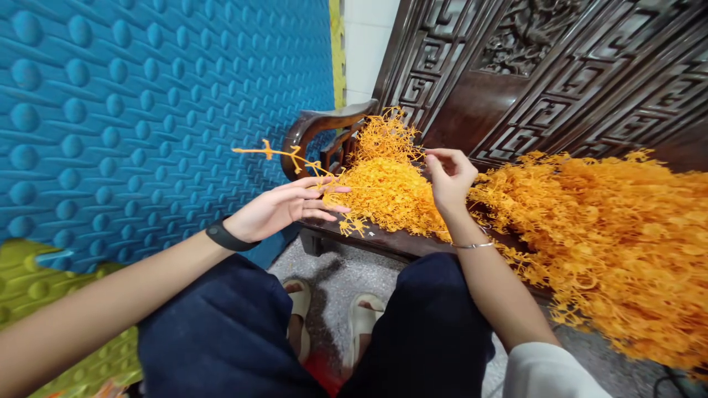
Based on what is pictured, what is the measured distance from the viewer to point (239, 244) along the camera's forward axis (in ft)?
0.600

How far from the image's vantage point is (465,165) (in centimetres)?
23.5

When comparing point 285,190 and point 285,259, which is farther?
point 285,259

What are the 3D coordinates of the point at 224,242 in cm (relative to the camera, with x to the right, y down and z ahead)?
(-12.2, 5.5, 17.0)

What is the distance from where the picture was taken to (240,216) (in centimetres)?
17.0

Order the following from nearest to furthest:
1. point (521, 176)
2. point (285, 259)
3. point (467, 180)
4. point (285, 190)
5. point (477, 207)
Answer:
point (285, 190) → point (467, 180) → point (521, 176) → point (477, 207) → point (285, 259)

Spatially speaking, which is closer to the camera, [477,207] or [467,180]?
[467,180]

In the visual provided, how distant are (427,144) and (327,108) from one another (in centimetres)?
38.0

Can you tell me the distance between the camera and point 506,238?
43.9 centimetres

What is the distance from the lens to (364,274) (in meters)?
0.637

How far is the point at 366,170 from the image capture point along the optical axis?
434 millimetres

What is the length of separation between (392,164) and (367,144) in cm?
12.3

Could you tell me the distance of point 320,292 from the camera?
57.6 cm

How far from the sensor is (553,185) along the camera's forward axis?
1.377ft

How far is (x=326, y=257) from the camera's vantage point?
666 mm

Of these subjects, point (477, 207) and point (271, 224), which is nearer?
point (271, 224)

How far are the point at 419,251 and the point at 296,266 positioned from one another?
0.460 metres

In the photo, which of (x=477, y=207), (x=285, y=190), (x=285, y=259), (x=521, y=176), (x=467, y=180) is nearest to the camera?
(x=285, y=190)

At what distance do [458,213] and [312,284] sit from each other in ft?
1.868

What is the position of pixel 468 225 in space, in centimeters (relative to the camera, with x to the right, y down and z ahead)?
(16.5, 4.7, 24.2)

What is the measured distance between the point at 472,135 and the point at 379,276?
2.336 feet

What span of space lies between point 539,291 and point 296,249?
68.0cm

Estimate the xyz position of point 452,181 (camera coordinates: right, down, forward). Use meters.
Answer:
(0.141, -0.033, 0.237)
